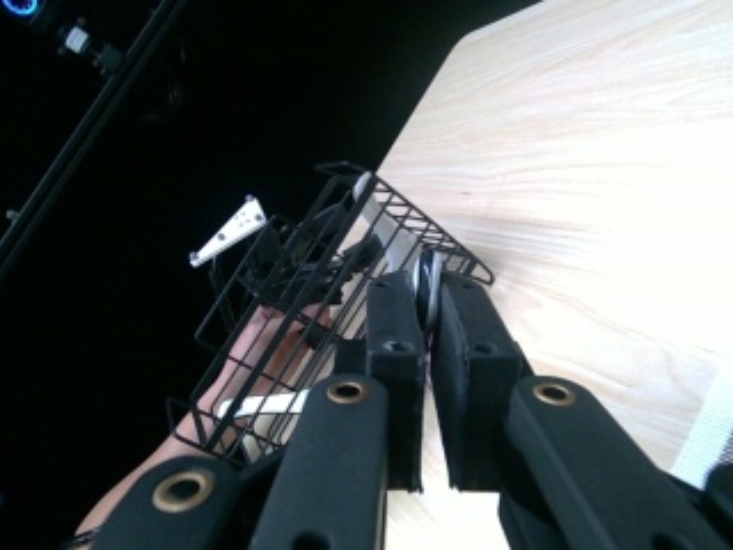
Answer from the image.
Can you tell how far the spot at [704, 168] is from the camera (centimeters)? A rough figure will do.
Roughly 29 cm.
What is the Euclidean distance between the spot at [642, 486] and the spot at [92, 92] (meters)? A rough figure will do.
The distance is about 1.19 m.
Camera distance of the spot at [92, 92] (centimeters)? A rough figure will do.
That's 101 cm.
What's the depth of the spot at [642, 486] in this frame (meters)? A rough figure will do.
It's roughly 0.05 m from the lens.
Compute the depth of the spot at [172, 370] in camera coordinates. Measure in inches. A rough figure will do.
Close to 48 in.
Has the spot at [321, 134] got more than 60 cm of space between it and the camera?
yes
